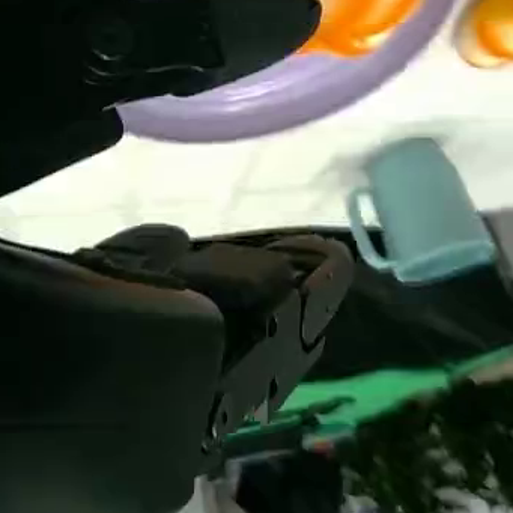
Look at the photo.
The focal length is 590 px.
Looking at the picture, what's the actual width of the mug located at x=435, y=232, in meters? 0.094 m
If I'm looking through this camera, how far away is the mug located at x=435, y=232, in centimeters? 42.6 cm
